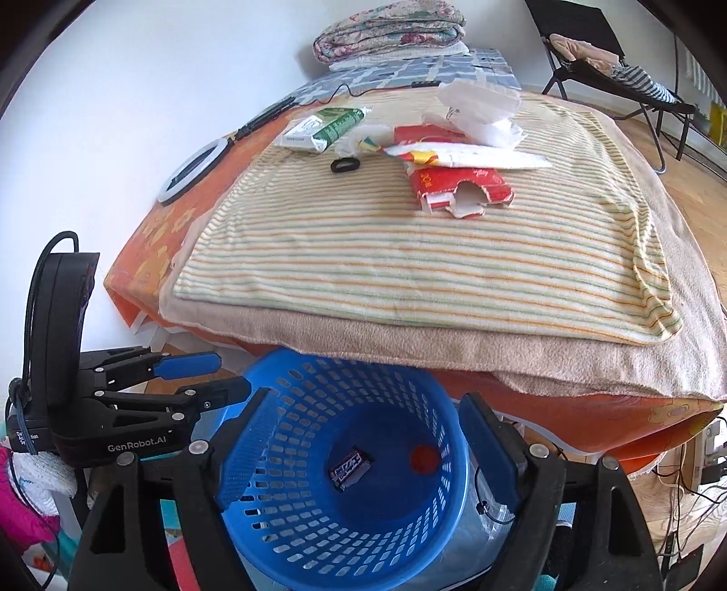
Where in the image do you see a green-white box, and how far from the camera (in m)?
(322, 127), 0.335 m

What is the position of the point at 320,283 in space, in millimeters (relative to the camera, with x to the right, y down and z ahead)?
(-37, -26, 226)

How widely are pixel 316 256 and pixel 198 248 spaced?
18.9 cm

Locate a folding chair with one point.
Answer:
(580, 29)

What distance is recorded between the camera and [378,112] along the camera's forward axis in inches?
15.02

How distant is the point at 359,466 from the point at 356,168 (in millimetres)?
436

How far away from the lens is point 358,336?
19.5cm

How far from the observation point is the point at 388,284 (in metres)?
0.205

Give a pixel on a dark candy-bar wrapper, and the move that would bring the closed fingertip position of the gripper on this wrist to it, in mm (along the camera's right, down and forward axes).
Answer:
(350,468), offset (-27, 217, 287)

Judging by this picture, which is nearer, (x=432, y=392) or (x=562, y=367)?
(x=562, y=367)

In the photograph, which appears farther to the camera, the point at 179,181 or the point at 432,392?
the point at 179,181

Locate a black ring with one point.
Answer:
[345,164]

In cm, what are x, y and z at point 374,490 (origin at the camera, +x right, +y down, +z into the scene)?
(1.4, 28.2, 38.8)

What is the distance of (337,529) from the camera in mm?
305

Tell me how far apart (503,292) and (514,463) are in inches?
5.36

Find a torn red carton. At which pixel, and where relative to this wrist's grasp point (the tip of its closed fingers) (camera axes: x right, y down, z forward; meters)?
[459,183], offset (0.079, -0.148, 0.079)

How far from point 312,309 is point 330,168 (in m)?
0.208

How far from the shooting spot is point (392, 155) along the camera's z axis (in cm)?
20.0

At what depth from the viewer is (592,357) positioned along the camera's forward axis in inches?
5.42

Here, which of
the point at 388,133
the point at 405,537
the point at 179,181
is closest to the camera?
the point at 405,537

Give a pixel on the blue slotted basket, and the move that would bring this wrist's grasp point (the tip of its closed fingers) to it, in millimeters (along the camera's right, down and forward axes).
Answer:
(317, 522), offset (-66, 246, 174)

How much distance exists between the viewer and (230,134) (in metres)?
0.747

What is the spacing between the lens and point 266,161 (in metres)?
0.399
